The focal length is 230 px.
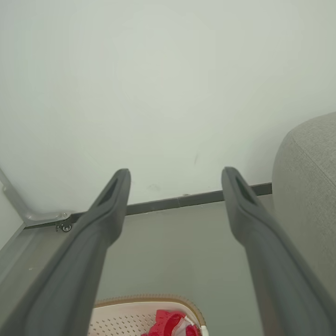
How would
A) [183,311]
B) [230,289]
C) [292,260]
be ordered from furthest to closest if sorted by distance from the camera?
1. [230,289]
2. [183,311]
3. [292,260]

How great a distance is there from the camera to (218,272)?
626 mm

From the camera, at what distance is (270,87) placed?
2.137 feet

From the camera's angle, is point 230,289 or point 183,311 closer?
point 183,311

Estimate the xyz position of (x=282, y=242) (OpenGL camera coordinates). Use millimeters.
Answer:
(36, -23, -70)

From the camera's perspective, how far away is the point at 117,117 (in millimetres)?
744

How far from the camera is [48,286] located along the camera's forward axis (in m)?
0.058

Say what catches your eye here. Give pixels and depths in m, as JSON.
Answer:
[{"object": "clothing", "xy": [171, 323], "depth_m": 0.430}]

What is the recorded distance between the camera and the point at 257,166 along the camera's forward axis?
78.2 cm

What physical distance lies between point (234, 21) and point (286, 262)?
65.7cm

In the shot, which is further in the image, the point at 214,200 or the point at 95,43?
the point at 214,200

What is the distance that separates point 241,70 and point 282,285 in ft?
2.188

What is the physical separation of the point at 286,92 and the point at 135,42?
0.429 m

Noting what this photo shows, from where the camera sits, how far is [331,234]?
30.7 cm

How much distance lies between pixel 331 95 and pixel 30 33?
84.5 cm

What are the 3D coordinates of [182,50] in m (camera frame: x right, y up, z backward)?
(0.039, 0.305, -0.631)

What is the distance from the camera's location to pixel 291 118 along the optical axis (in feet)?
2.255

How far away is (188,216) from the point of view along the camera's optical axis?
84.6 centimetres
